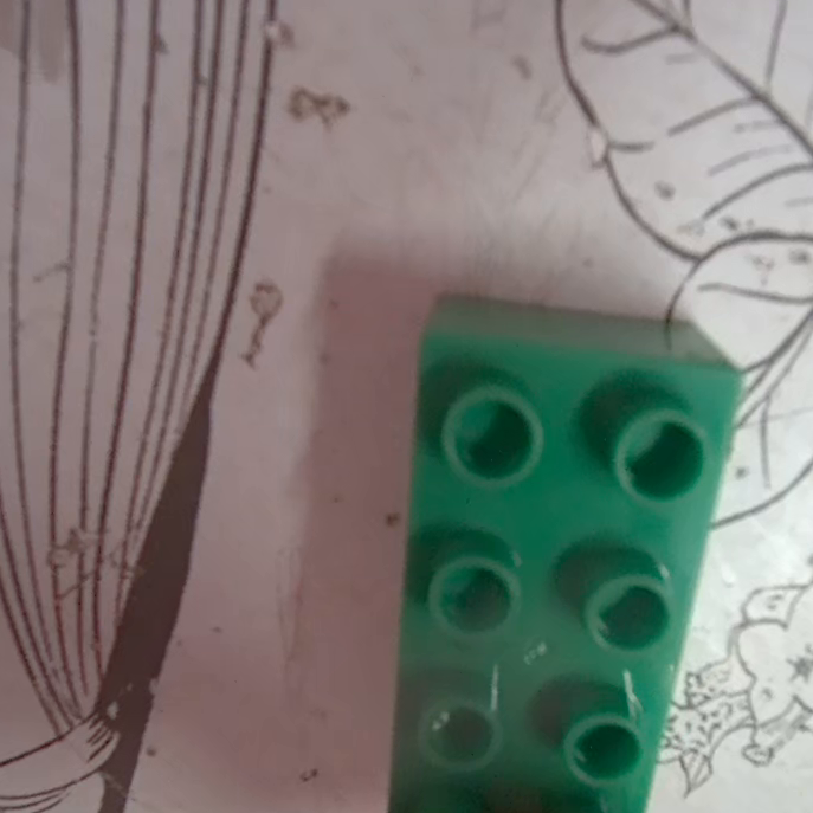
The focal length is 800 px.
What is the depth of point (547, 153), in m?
0.09
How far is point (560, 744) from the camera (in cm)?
9.1
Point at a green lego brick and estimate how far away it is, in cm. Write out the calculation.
Location: (578, 415)
Edge pixels: (407, 562), (696, 587)
Span in the image = sqrt((696 - 407)^2 + (587 - 562)^2) = 290 px
Actual span ≈ 3.0 cm
Distance from the camera = focal length * actual span / span in the image = 800 * 3.0 / 290 = 8.3 cm
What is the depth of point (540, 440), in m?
0.07
